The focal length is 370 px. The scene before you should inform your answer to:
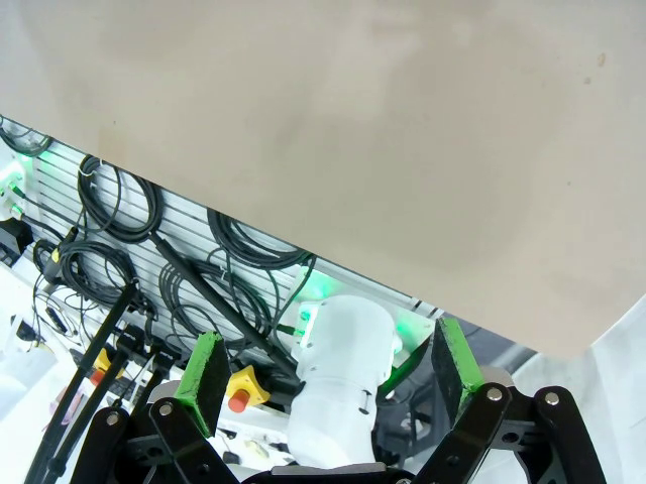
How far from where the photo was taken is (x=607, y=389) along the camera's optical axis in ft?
3.354

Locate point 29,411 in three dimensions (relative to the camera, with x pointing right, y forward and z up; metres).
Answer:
(-1.014, 0.873, -0.554)

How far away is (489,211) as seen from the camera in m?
0.292

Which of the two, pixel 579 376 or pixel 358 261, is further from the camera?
pixel 579 376

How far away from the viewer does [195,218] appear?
0.558m

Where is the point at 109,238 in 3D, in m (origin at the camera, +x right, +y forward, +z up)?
(-0.412, 0.620, 0.025)

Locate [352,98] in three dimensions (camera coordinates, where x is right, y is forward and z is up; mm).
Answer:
(22, 263, 117)

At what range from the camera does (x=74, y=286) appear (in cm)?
71.1

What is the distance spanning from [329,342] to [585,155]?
402 millimetres

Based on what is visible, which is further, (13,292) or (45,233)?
(13,292)

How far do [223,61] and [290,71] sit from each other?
0.058 m

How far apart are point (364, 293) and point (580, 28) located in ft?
1.519

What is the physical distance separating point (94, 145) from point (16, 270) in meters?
0.742

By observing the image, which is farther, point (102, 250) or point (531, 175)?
point (102, 250)

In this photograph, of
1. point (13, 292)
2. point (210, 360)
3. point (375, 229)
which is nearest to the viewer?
point (210, 360)

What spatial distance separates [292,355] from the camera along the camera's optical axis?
2.199 feet

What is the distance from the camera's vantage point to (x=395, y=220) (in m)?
0.318

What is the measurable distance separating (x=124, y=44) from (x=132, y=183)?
31.2 cm

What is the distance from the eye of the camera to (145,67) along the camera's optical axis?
10.82 inches

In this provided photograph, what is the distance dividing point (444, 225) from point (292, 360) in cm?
48.0

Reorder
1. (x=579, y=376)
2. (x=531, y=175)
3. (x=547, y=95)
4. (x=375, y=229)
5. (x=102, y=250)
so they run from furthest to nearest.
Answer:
(x=579, y=376), (x=102, y=250), (x=375, y=229), (x=531, y=175), (x=547, y=95)

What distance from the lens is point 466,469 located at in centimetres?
6.6

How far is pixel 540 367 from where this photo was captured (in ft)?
4.672
